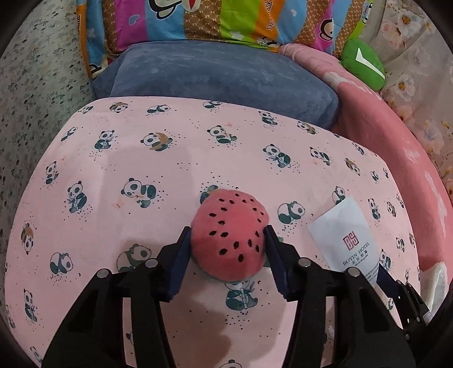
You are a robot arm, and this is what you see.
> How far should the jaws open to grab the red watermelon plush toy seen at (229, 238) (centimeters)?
4.8 centimeters
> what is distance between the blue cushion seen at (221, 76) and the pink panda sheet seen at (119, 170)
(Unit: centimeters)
29.4 centimeters
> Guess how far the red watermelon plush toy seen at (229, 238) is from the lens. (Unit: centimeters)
10.1 centimeters
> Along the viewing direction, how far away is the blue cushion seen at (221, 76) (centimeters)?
32.7 centimeters
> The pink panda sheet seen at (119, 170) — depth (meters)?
0.155 meters
